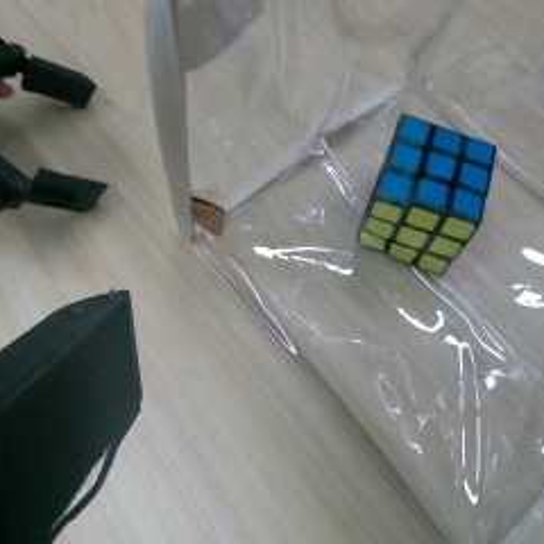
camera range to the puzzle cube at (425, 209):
24.8 cm.
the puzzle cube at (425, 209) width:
5.4 cm.
